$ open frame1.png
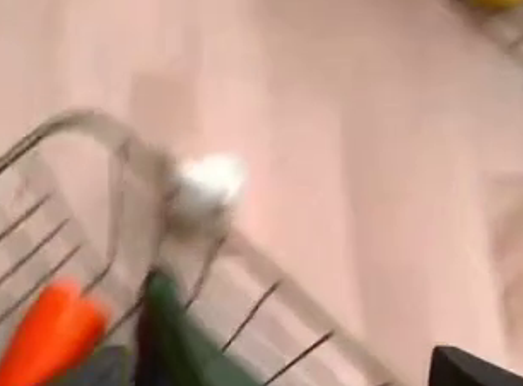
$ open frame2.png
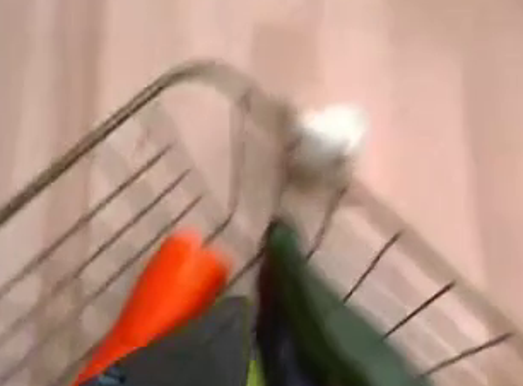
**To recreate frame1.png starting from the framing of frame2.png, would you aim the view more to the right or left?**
right

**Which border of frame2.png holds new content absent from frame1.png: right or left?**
left

